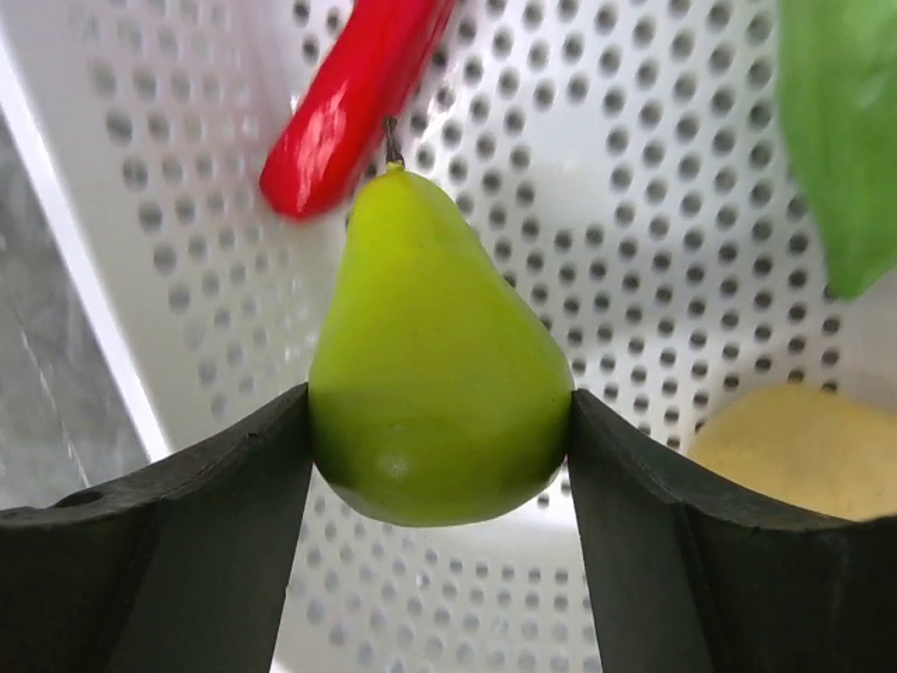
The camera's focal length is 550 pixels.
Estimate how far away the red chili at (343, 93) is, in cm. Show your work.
Real span: about 2.3 cm
Endpoints: (314, 77), (385, 117)
Apparent span = sqrt((385 - 314)^2 + (117 - 77)^2) = 81 px
Distance from the camera = focal length * real span / apparent span = 550 * 2.3 / 81 = 15.6 cm
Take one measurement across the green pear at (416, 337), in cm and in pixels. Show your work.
Real span: about 6.2 cm
Endpoints: (328, 314), (570, 377)
Apparent span = sqrt((570 - 328)^2 + (377 - 314)^2) = 250 px
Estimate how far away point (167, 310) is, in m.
0.16
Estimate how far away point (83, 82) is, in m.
0.14
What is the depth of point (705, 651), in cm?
6.6
